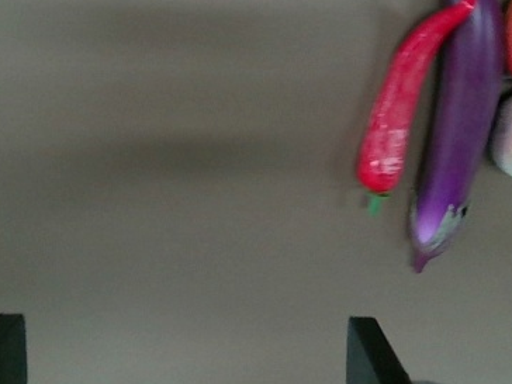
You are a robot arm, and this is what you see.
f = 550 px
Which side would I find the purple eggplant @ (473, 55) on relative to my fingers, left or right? right
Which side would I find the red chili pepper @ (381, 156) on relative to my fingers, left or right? right
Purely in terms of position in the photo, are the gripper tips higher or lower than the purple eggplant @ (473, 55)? lower
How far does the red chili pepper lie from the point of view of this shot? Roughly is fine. 409 mm
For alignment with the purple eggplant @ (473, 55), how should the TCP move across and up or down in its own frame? 184 mm right and 89 mm up
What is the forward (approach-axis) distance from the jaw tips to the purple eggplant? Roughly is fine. 220 mm
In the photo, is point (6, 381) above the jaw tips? no
